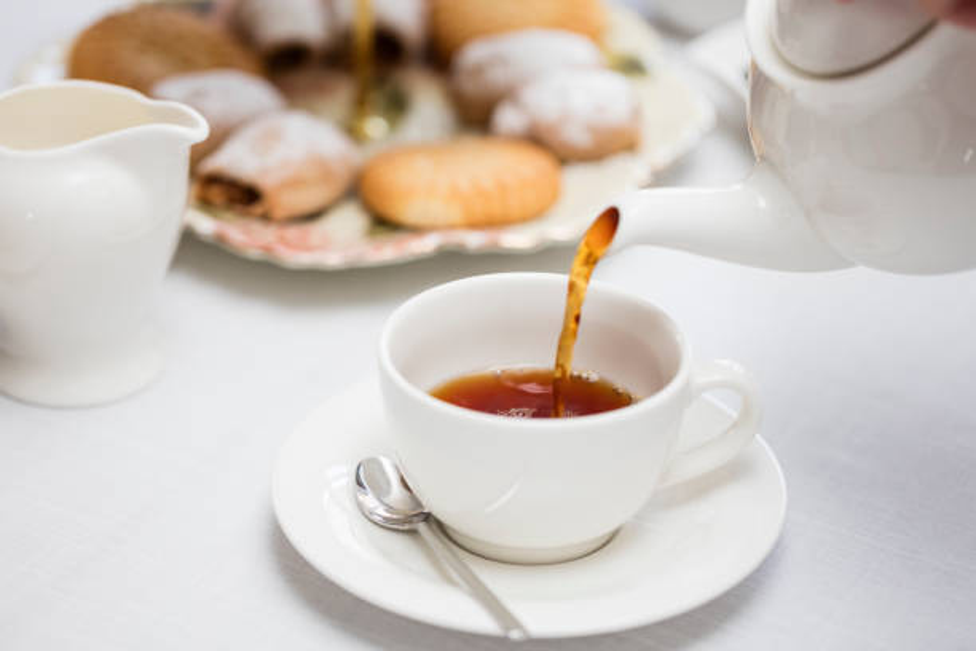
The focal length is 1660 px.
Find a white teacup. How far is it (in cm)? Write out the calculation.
Position in the image: (546, 455)
Endpoints: (383, 398), (753, 436)
Size in the image = √((753 - 383)² + (436 - 398)²) = 372 px
True size ≈ 10.4 cm
Depth = focal length × true size / size in the image = 1660 × 10.4 / 372 = 46.4 cm
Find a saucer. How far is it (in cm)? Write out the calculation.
Position in the image: (541, 597)
Endpoints: (278, 516), (766, 554)
Size in the image = √((766 - 278)² + (554 - 516)²) = 489 px
True size ≈ 13.9 cm
Depth = focal length × true size / size in the image = 1660 × 13.9 / 489 = 47.2 cm
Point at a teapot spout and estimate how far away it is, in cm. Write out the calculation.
Position in the image: (729, 224)
Endpoints: (617, 211), (850, 265)
Size in the image = √((850 - 617)² + (265 - 211)²) = 239 px
True size ≈ 7.0 cm
Depth = focal length × true size / size in the image = 1660 × 7.0 / 239 = 48.6 cm
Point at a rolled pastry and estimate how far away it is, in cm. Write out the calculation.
Position in the image: (279, 166)
Endpoints: (196, 182), (358, 152)
Size in the image = √((358 - 196)² + (182 - 152)²) = 165 px
True size ≈ 7.0 cm
Depth = focal length × true size / size in the image = 1660 × 7.0 / 165 = 70.4 cm
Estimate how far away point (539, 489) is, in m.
0.45
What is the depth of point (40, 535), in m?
0.51
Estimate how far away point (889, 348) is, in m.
0.62
